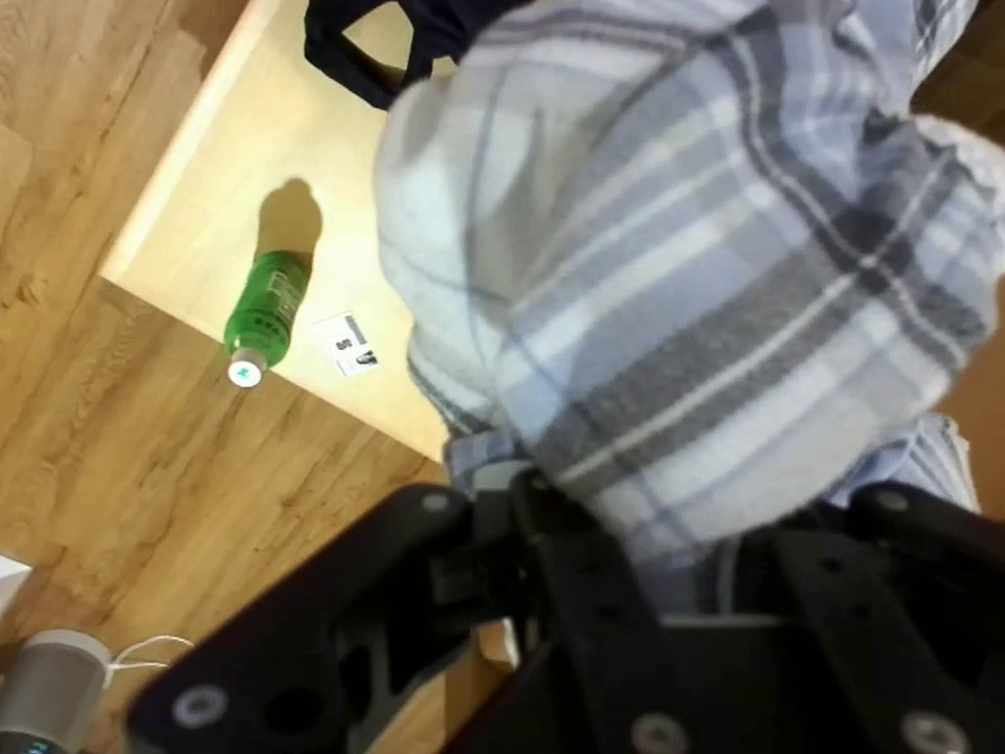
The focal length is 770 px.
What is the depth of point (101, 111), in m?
1.226
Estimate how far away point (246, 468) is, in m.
1.645
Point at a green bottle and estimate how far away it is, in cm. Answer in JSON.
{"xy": [266, 309], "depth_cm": 77.6}
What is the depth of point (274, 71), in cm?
77.5
